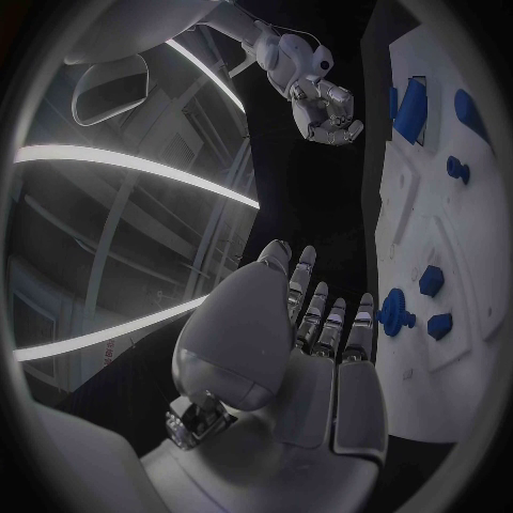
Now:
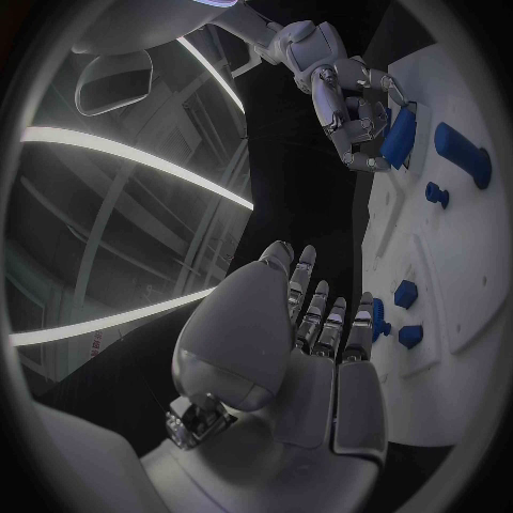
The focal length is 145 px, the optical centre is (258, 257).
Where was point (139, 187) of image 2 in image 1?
[144, 195]
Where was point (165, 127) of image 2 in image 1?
[166, 134]
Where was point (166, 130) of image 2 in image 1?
[167, 137]
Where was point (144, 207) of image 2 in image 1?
[150, 215]
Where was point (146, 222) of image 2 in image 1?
[153, 229]
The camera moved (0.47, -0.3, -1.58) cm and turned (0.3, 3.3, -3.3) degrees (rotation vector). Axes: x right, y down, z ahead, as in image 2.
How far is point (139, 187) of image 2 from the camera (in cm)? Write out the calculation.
In image 1: (144, 195)
Lens distortion: too large to triangulate
Estimated depth ≈ 161.0 cm
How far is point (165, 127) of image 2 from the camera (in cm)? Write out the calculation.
In image 1: (166, 134)
Lens distortion: too large to triangulate
Estimated depth ≈ 164.0 cm
